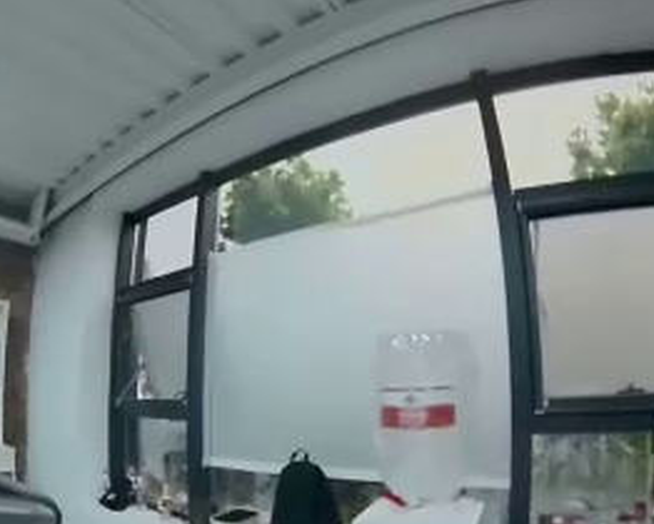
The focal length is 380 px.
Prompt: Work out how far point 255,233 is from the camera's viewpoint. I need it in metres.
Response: 2.179 m

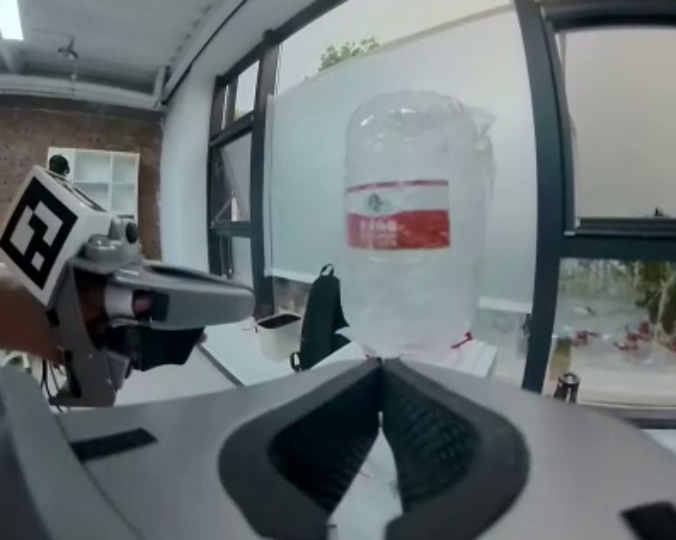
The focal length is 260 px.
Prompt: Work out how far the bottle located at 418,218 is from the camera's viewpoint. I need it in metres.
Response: 0.336 m

